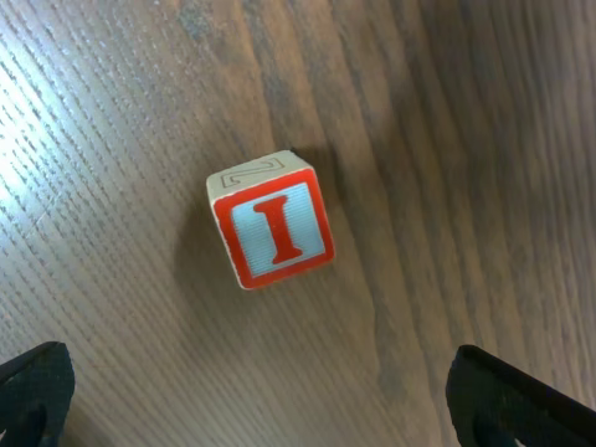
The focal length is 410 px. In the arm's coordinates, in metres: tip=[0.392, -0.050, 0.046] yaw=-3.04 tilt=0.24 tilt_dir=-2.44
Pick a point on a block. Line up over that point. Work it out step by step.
Block: pixel (266, 198)
Going straight down, the gripper lands at: (222, 265)
Error right in the picture ~ 0.009 m
Error up in the picture ~ 0.033 m
Picture right, in the arm's axes = (cos(yaw), sin(yaw)) = (cos(-3.04), sin(-3.04)) = (-0.995, -0.101)
Picture up, in the arm's axes = (-sin(yaw), cos(yaw)) = (0.101, -0.995)
Move = error right * picture right + error up * picture up = 0.009 * (-0.995, -0.101) + 0.033 * (0.101, -0.995) = (-0.006, -0.034) m
Goal = tip + move = (0.392, -0.050) + (-0.006, -0.034) = (0.386, -0.084) m
Distance to move = sqrt((-0.006)**2 + (-0.034)**2) = 0.035 m
Lined up to begin with (within 0.02 m)? 0.035 >= 0.02, so no
